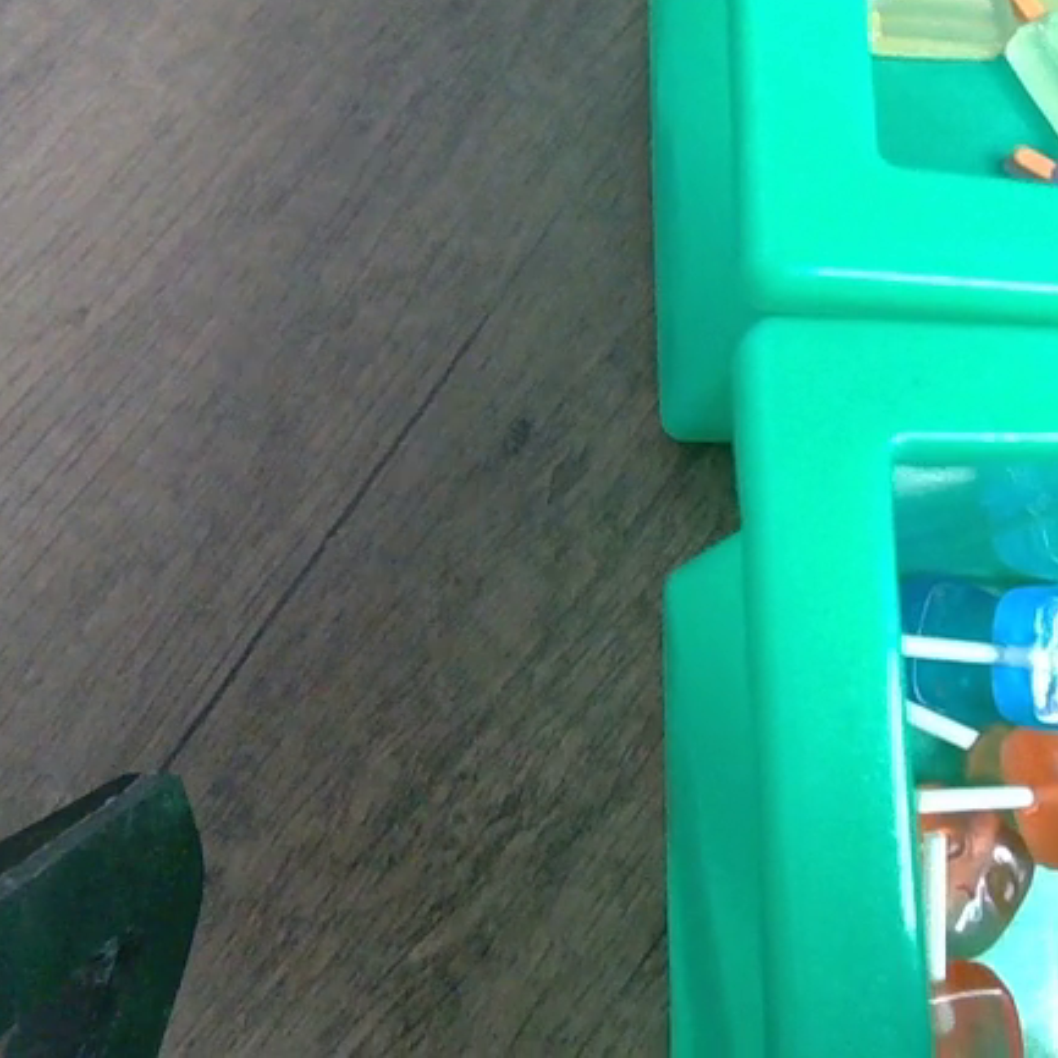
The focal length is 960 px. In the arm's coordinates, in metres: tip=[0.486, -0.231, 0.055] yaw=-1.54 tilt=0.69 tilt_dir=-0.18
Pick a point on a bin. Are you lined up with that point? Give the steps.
Bin: pixel (831, 184)
Going straight down, the gripper lands at: (639, 828)
Error right in the image ~ 0.009 m
Error up in the image ~ 0.049 m
Image right, in the arm's axes = (cos(yaw), sin(yaw)) = (cos(-1.54), sin(-1.54)) = (0.031, -1.000)
Image up, in the arm's axes = (-sin(yaw), cos(yaw)) = (1.000, 0.031)
Move = error right * image right + error up * image up = 0.009 * (0.031, -1.000) + 0.049 * (1.000, 0.031) = (0.049, -0.007) m
New position = tip + move = (0.486, -0.231) + (0.049, -0.007) = (0.535, -0.238) m
Length of the move = sqrt(0.049**2 + (-0.007)**2) = 0.049 m
Lined up (within 0.02 m)? 0.049 >= 0.02, so no
